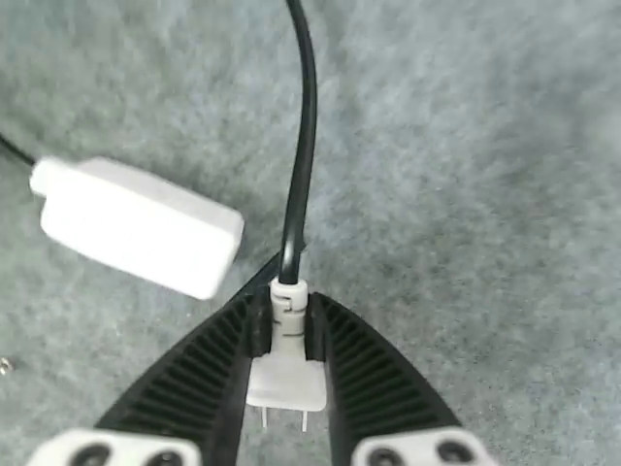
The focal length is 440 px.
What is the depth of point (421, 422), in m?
0.083
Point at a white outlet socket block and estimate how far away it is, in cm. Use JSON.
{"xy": [137, 226], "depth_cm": 13.1}
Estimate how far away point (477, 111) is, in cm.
15.8
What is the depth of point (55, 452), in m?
0.073
